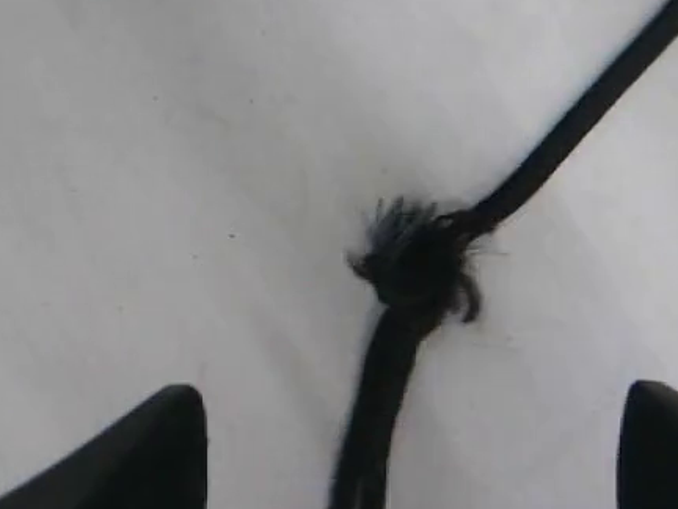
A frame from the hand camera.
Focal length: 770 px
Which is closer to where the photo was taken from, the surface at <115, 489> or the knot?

the surface at <115, 489>

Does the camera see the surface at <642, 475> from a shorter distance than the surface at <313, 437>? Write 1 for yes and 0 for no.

1

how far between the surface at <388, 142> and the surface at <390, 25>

0.03 m

